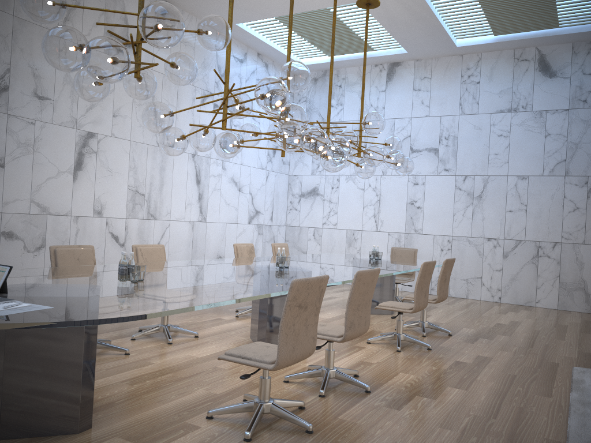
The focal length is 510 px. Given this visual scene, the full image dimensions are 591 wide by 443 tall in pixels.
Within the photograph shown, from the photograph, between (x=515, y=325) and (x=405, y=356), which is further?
(x=515, y=325)

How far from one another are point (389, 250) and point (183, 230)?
14.8 feet

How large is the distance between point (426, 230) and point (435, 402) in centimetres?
714

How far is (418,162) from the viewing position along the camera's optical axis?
10.9 m

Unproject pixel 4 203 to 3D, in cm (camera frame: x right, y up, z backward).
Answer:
(-369, 23, -649)

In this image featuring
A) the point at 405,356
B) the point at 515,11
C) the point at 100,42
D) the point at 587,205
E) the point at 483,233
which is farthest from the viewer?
the point at 483,233

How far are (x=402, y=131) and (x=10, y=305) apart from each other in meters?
9.70

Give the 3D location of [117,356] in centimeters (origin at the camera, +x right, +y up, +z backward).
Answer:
(-165, -126, -475)

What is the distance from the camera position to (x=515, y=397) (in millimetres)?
4231

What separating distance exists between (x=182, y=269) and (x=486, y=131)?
764 centimetres

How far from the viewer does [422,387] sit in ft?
14.3

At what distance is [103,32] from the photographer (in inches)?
301

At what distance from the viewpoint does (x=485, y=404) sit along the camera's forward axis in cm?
402

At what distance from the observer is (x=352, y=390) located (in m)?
4.17

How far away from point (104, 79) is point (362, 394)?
9.73 feet

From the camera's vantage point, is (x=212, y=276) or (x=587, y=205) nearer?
(x=212, y=276)

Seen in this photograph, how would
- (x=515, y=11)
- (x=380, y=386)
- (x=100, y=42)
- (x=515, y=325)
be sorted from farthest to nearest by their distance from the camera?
(x=515, y=11) > (x=515, y=325) > (x=380, y=386) > (x=100, y=42)

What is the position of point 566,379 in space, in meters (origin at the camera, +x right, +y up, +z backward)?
(2.56, -1.50, -4.84)

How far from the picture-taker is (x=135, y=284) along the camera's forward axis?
3641 mm

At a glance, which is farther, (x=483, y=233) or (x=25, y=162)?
(x=483, y=233)

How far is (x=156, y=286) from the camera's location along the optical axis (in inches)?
140

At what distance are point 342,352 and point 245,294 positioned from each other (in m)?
2.29

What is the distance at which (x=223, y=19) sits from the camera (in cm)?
410
